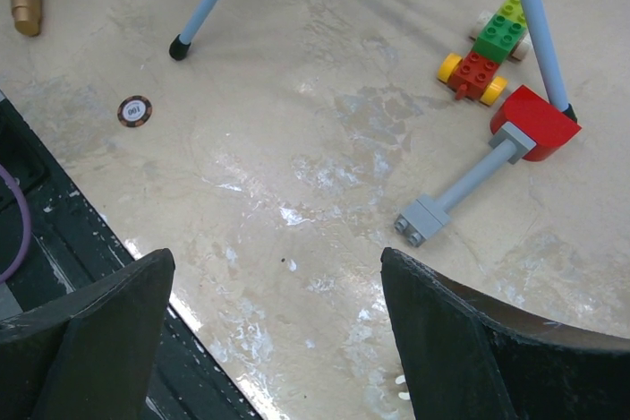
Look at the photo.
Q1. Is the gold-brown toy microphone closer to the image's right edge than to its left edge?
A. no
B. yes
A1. A. no

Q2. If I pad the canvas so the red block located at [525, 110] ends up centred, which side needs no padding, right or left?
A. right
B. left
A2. B. left

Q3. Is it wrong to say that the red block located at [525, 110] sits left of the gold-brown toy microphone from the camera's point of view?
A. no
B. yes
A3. B. yes

